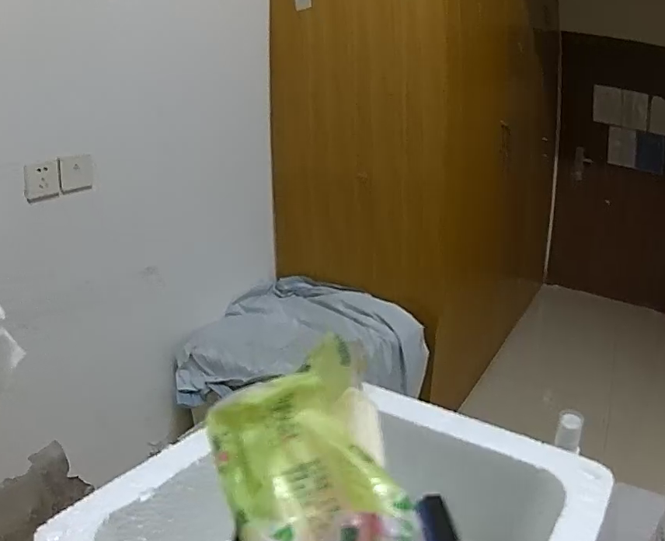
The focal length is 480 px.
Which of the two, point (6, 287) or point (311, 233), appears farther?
point (311, 233)

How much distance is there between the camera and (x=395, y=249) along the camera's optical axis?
1.407 metres

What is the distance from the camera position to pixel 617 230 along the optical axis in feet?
10.352

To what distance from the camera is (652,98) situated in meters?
2.778

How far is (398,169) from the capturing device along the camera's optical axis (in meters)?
1.338

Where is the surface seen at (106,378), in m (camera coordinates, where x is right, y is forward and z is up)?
(-0.583, 1.101, -0.249)

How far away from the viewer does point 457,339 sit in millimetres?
1624

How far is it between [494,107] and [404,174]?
0.600 m

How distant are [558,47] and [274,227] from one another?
2858 millimetres

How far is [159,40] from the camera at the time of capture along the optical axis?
110.1 cm

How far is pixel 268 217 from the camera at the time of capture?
62.57 inches

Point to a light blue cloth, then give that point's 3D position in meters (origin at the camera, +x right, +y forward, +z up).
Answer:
(297, 323), at (-0.099, 1.359, -0.152)

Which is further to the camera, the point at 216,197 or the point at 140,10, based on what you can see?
the point at 216,197

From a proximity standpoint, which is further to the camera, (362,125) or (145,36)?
(362,125)

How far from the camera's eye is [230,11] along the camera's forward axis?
128.3 cm

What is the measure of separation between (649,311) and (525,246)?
1.463 m

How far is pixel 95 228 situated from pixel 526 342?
2.247m

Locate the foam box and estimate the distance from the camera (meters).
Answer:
[593,502], 0.149 meters

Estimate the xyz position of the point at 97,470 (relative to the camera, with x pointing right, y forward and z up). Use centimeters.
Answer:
(-63.7, 107.6, -49.8)
